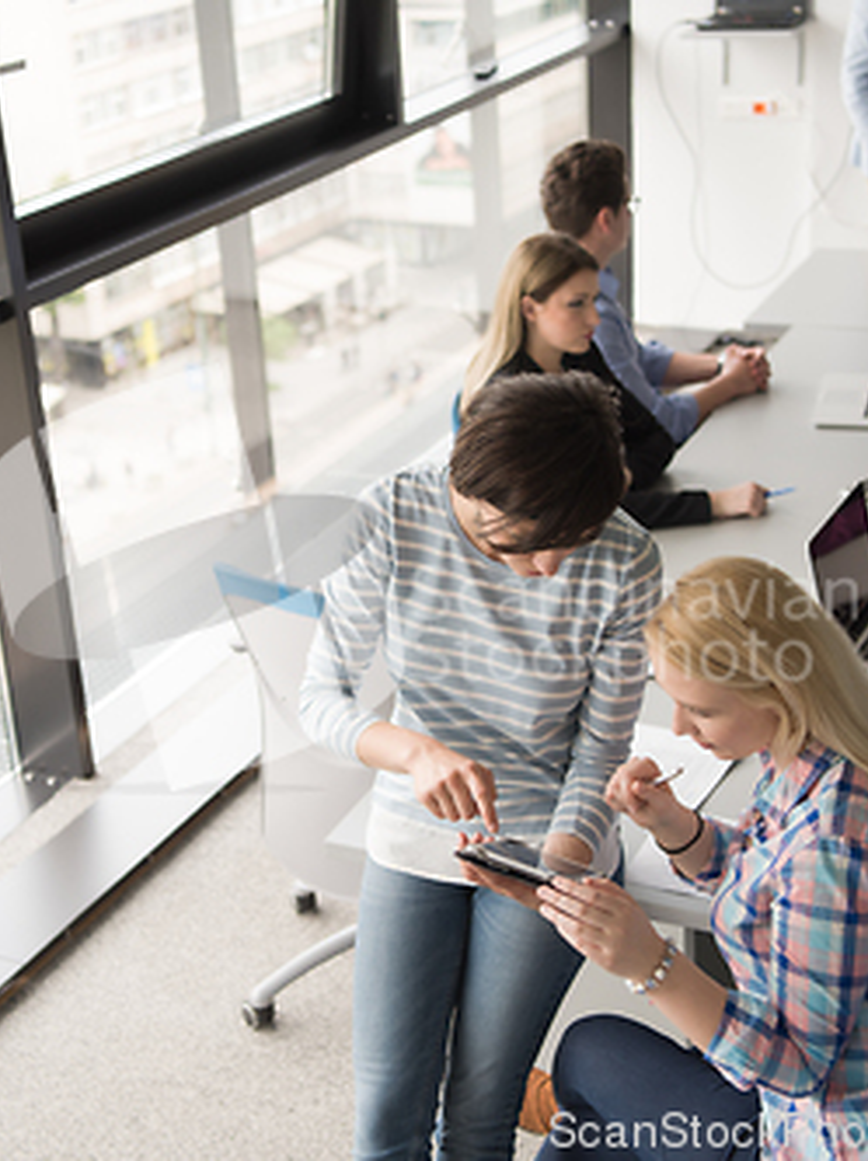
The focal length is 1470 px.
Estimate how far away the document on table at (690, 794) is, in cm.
221.7
